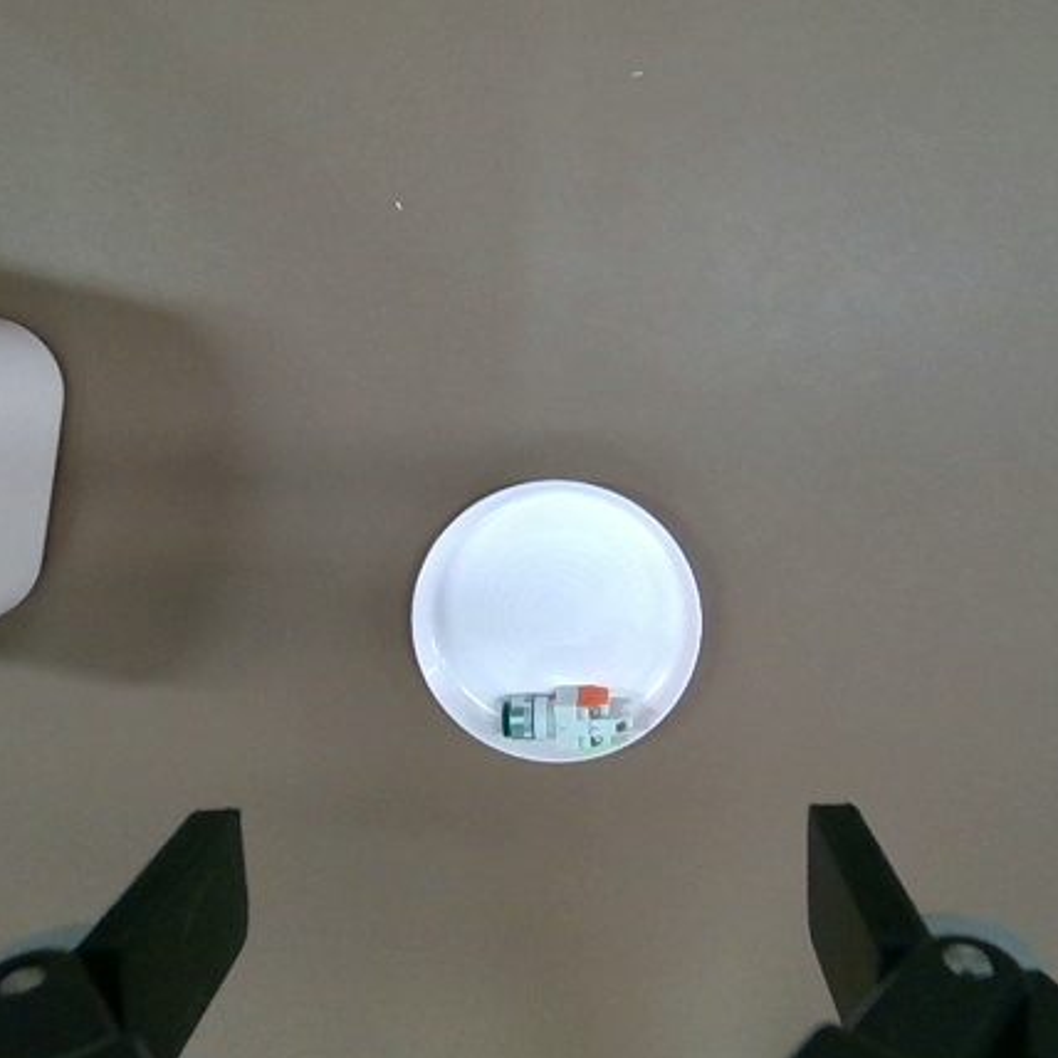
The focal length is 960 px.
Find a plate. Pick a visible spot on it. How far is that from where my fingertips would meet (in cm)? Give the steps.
Where the fingertips would meet: at (526, 821), depth ≈ 16.4 cm
Plate: at (552, 587), depth ≈ 61.6 cm
Ahead = object depth - fingertip depth = 61.6 - 16.4 = 45.2 cm
Right of the fingertips ≈ -1.3 cm
Down from the fingertips ≈ 1.3 cm
Distance = √(ahead² + right² + down²) = √(45.2² + (-1.3)² + 1.3²) = 45.2 cm
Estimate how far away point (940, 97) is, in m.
0.58
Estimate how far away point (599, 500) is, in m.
0.60
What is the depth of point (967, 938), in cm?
10.8
